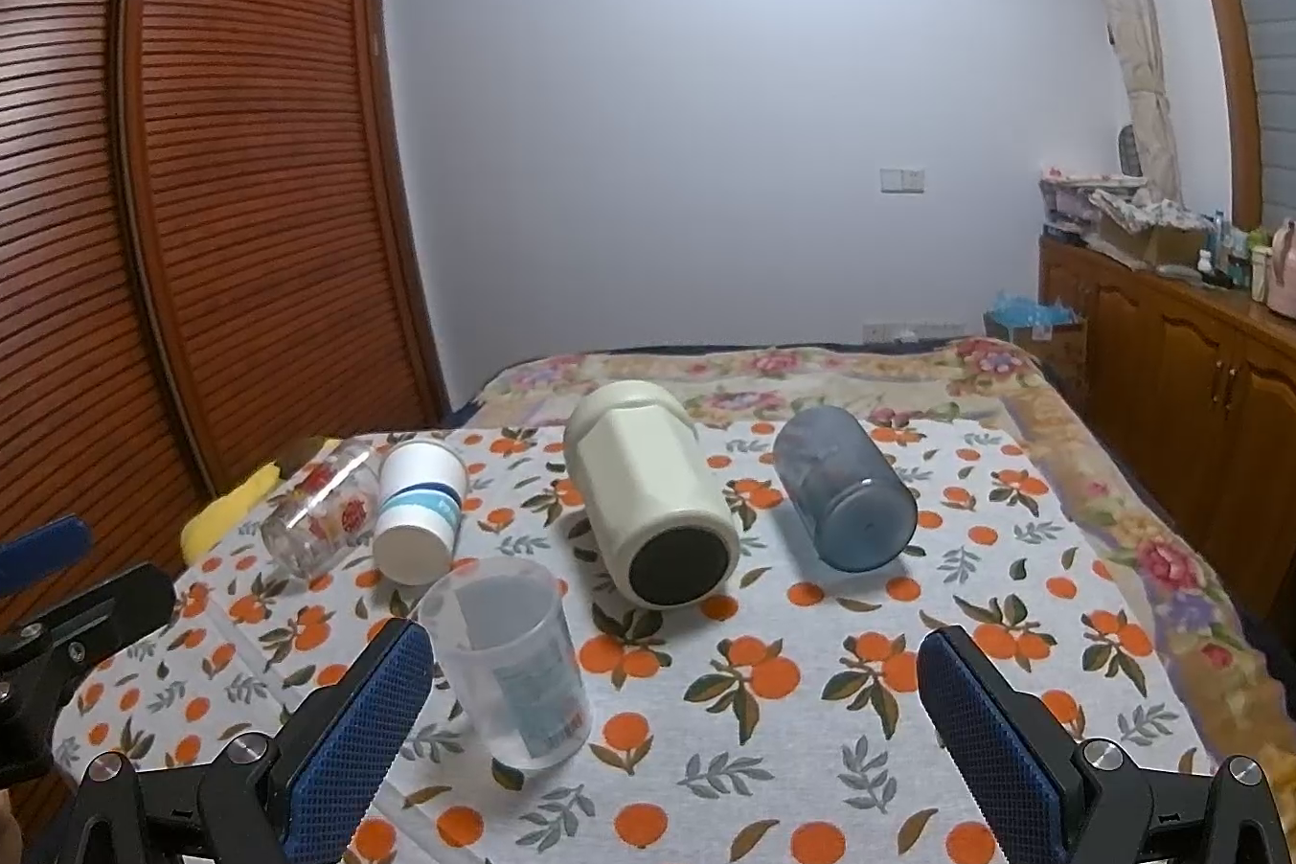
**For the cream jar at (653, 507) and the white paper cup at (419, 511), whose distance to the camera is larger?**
Looking at the cream jar at (653, 507) and the white paper cup at (419, 511), the one further back is the white paper cup.

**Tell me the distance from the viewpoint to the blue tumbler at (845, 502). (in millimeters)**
In camera coordinates, the blue tumbler at (845, 502) has a depth of 307 mm.

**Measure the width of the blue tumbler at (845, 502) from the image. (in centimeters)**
The true width of the blue tumbler at (845, 502) is 6.0 cm.

